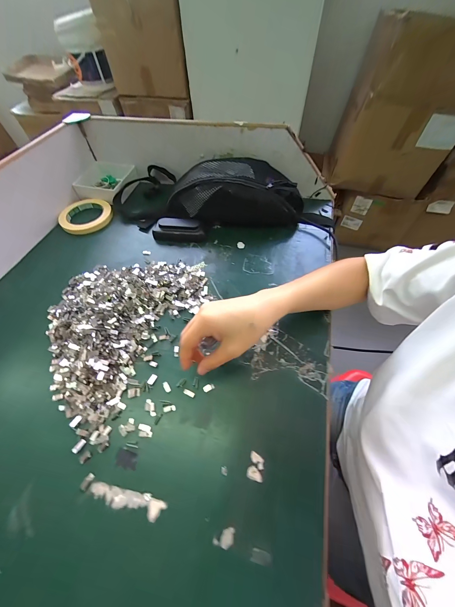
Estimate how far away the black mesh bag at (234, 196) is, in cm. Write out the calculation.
Endpoints: (167, 202), (303, 201)
Real span ≈ 28.0 cm
Apparent span = √((303 − 167)² + (202 − 201)²) = 136 px
Focal length ≈ 240 px
Distance = focal length × real span ÷ apparent span = 240 × 28.0 ÷ 136 = 49.4 cm
